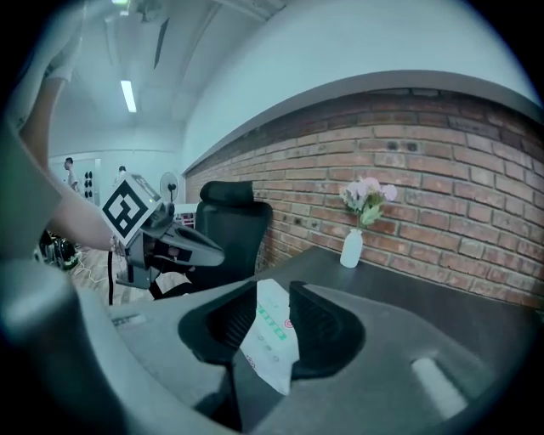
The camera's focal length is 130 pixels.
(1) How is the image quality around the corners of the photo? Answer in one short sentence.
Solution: The corners are dark because the wide, round lens view fades to black there.
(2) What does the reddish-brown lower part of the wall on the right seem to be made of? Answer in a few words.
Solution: Bricks and mortar
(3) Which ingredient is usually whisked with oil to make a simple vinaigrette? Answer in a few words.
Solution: Vinegar
(4) How far is the surface at (185, 170) from where the picture was taken?
Solution: 250.7 cm
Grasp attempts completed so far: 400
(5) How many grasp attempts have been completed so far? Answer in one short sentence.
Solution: So far, 400 grasp attempts have been completed.
(6) What is the depth value of the pack at pixel (270, 334)?
Solution: 16.2 cm
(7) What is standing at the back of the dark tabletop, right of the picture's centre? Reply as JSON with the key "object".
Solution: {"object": "white vase with pink flowers"}
(8) Give the 3D distance separating the surface at (326, 111) and the pack at pixel (270, 334).
Solution: 79.1 cm
